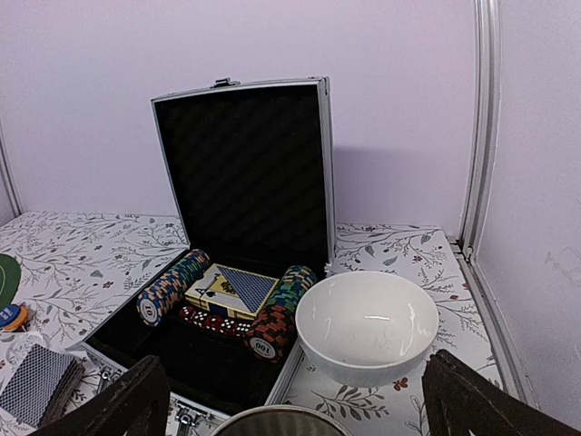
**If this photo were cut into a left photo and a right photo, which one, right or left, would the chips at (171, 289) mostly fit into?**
left

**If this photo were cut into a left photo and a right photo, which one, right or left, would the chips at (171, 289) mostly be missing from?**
right

